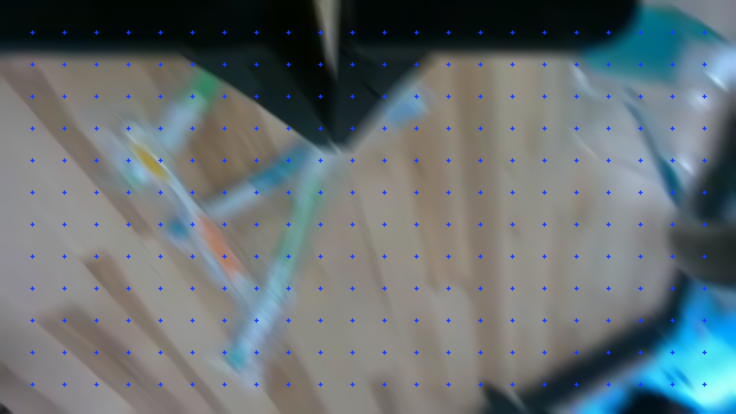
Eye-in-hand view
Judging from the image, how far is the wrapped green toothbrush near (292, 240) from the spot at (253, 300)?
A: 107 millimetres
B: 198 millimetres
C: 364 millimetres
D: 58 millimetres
D
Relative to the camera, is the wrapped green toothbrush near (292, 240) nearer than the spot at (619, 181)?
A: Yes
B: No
A
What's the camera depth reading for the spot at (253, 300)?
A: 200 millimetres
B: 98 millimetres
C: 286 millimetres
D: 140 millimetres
C
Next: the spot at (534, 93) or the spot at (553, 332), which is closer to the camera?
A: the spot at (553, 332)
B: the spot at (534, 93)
B
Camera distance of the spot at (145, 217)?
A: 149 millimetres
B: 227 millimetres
B
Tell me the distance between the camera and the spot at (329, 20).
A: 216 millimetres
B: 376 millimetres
A
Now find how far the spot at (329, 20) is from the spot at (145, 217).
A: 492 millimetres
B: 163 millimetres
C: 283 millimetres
B
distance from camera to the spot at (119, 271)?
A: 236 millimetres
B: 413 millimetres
A
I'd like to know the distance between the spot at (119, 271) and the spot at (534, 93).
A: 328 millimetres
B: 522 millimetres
A
